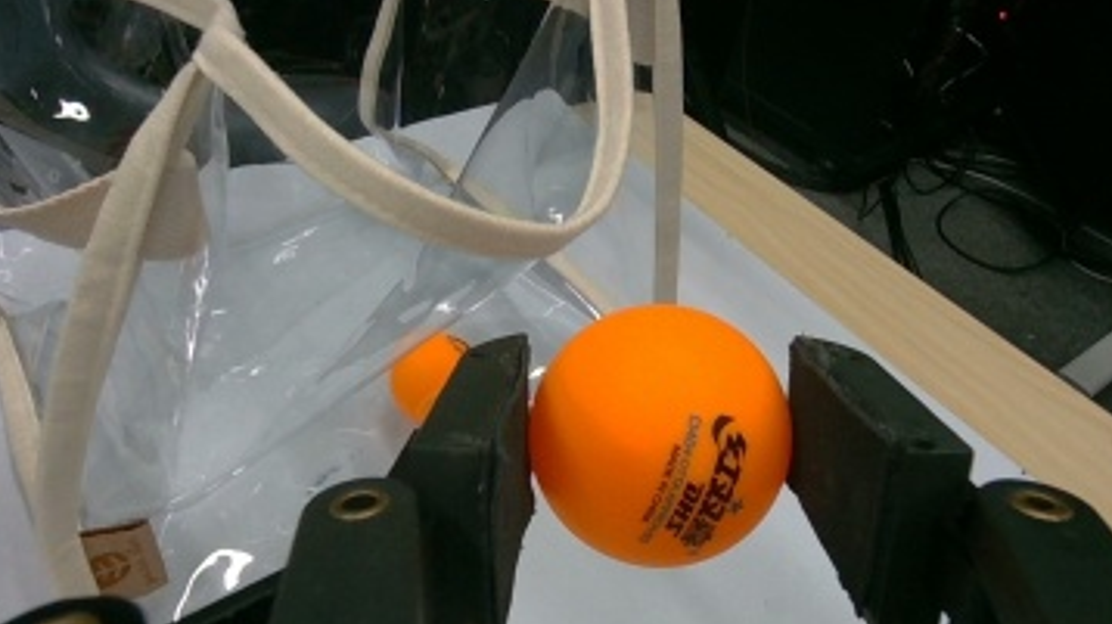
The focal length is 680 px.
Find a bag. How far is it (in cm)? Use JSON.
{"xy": [228, 290], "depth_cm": 34.4}
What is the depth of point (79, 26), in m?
0.26
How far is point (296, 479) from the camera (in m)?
0.28
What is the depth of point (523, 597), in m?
0.25
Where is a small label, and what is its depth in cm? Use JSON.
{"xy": [122, 551], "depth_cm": 20.8}
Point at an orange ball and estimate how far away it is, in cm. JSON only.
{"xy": [420, 374], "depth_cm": 27.5}
